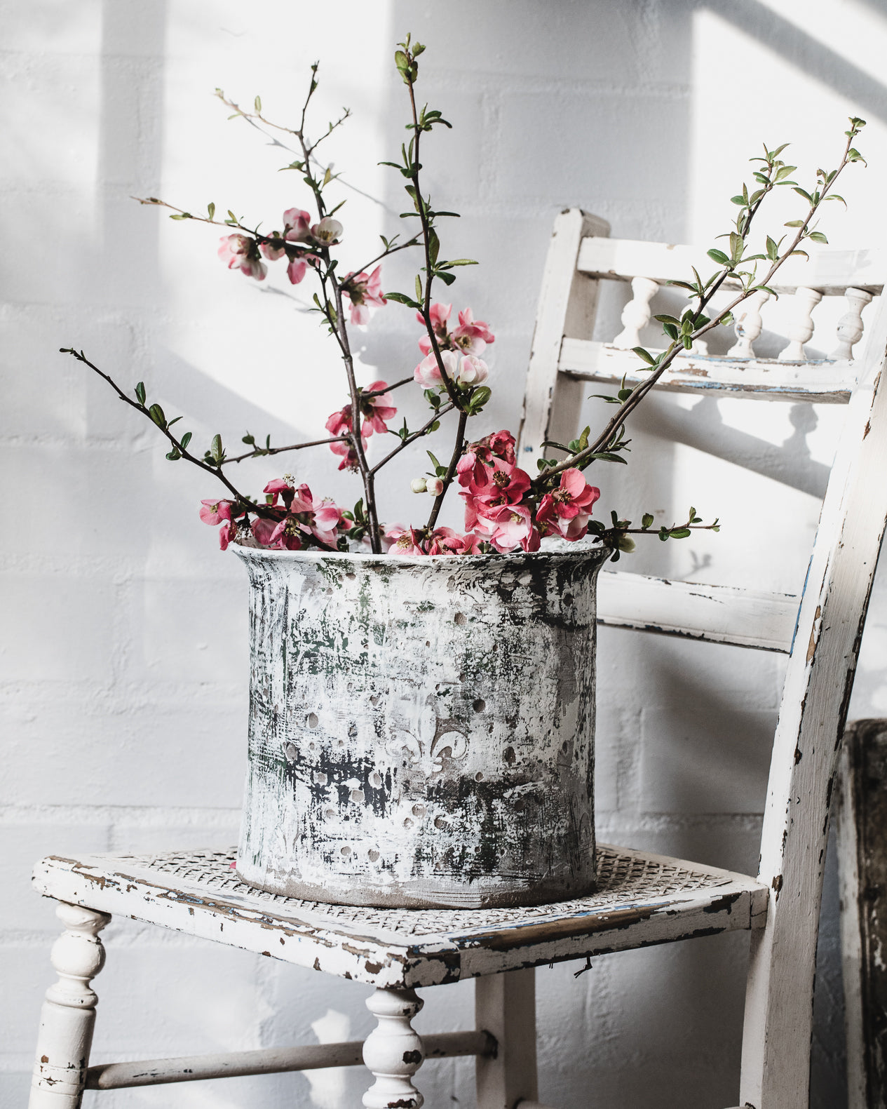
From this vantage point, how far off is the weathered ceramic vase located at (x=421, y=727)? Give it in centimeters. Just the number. 114
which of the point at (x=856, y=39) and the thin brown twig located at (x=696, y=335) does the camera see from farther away point at (x=856, y=39)
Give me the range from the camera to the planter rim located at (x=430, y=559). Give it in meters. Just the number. 1.13
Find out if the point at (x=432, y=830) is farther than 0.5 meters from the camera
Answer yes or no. Yes
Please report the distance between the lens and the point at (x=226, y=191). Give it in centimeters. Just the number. 162
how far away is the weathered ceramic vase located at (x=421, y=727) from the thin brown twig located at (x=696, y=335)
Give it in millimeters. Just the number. 334
